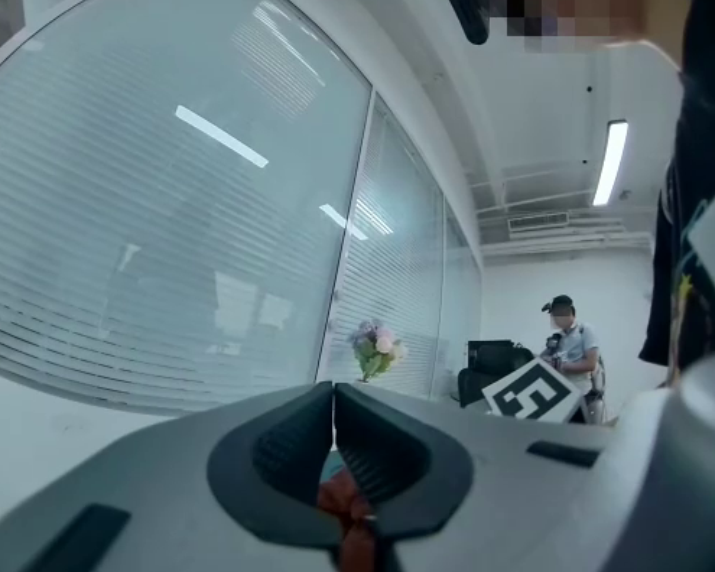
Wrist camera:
far object the spot at pixel 149,351 vs the spot at pixel 204,214 = The spot at pixel 204,214
sensor-to-spot at pixel 449,187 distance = 2078 millimetres
z offset the spot at pixel 452,111 from the spot at pixel 369,133 = 1129 millimetres
measured depth of the spot at pixel 503,254 = 3447 millimetres
the spot at pixel 312,344 z-depth = 640 millimetres
direct distance the spot at pixel 312,344–the spot at pixel 149,351 = 428 millimetres
3D dist the spot at pixel 449,187 to the spot at pixel 503,254 = 2139 millimetres
3D distance between the spot at pixel 452,111 and the spot at pixel 204,214 = 2897 millimetres
